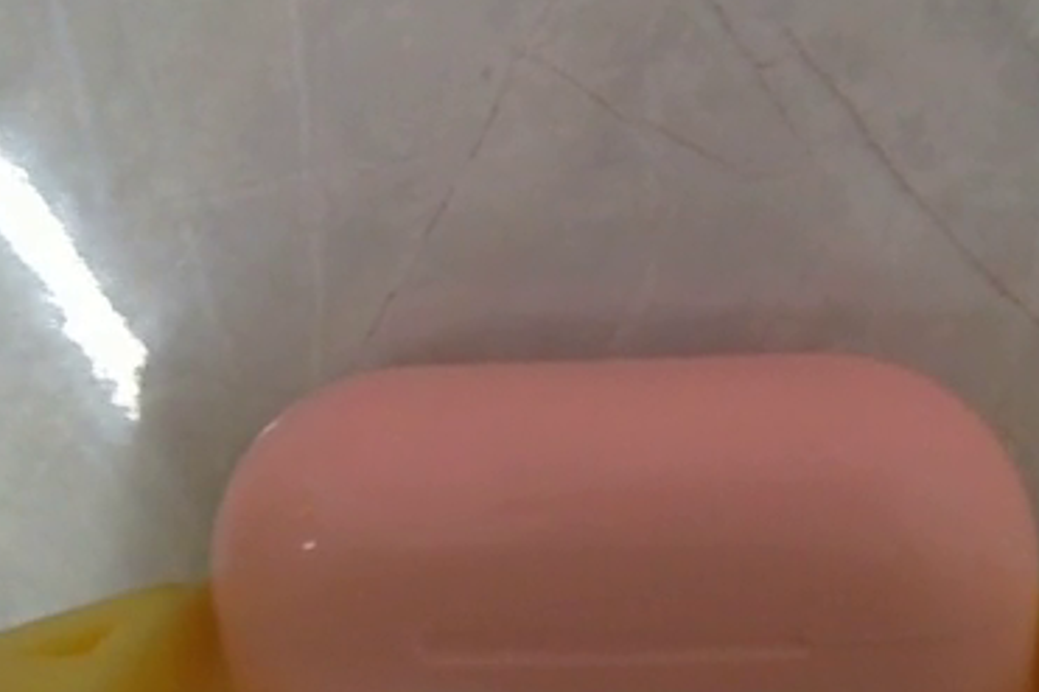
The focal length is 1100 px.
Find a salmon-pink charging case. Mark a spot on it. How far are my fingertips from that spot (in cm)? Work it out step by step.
Where the fingertips would meet: pixel (609, 637), depth: about 9.3 cm
Salmon-pink charging case: pixel (681, 623), depth: about 7.2 cm
Forward = object depth - fingertip depth = 7.2 - 9.3 = -2.1 cm
Right of the fingertips: about 0.4 cm
Down from the fingertips: about -0.9 cm
Total distance = sqrt(forward^2 + right^2 + down^2) = sqrt((-2.1)^2 + 0.4^2 + (-0.9)^2) = 2.3 cm
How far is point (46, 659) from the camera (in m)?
0.076
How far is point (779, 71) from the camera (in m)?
0.085
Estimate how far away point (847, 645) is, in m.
0.072
